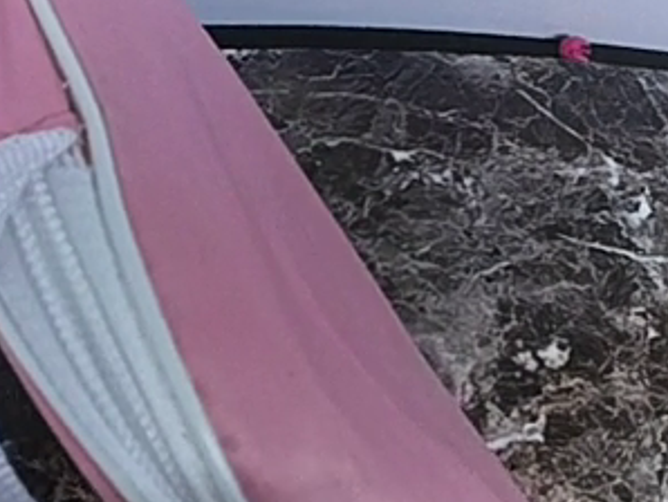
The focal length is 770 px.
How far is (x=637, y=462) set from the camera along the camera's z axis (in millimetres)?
294

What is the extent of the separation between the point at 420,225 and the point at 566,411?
0.324 feet

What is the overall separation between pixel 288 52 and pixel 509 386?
0.611ft

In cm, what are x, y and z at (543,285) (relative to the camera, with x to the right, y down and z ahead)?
(9.1, 1.5, 32.7)

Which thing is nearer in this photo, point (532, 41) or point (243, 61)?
point (243, 61)

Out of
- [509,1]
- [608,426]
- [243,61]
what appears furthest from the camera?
[509,1]

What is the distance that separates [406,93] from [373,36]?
0.05m

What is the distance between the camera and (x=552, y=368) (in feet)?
1.01

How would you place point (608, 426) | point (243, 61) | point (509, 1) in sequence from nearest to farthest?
point (608, 426), point (243, 61), point (509, 1)

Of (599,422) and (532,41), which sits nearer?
(599,422)

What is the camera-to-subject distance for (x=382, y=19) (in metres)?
0.41

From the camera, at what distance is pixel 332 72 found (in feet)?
1.19

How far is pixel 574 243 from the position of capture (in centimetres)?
34.5

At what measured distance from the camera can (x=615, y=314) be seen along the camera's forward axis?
0.33 m

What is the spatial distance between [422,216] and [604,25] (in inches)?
8.60

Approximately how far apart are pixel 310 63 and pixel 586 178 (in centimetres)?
14.6

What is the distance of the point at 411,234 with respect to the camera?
323 mm

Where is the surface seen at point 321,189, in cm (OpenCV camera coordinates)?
(-0.5, -2.6, 32.3)

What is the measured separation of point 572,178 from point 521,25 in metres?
0.12

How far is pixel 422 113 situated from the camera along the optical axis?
363 mm

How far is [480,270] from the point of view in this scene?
32.3 centimetres

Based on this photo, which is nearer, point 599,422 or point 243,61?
point 599,422

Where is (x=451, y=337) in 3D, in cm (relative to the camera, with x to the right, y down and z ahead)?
(4.7, 3.4, 30.2)
